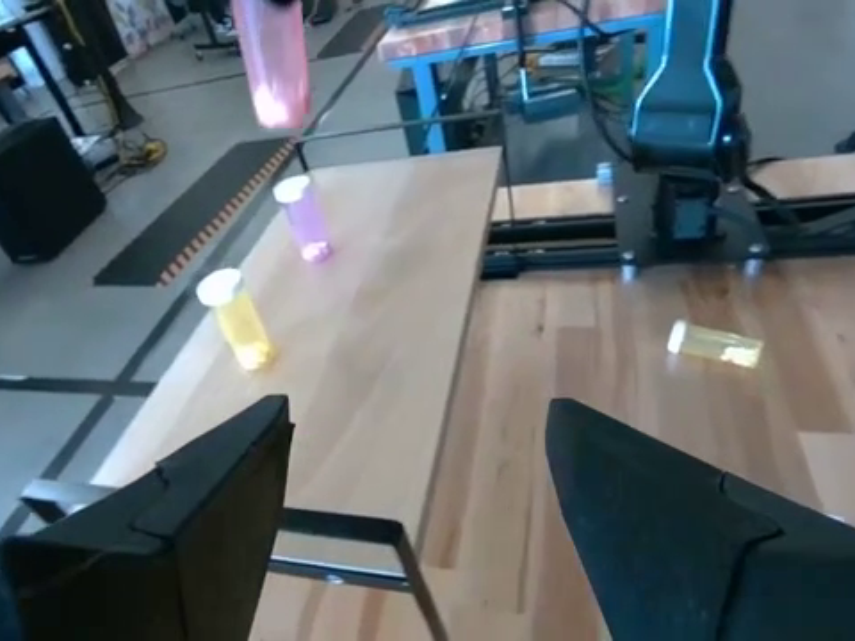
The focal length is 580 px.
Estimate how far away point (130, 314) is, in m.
2.484
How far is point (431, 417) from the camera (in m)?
0.299
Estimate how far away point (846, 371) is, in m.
0.426
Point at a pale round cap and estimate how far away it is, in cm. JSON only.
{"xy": [221, 283], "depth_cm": 34.0}
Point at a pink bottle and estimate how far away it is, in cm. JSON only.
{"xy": [289, 105], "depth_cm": 20.5}
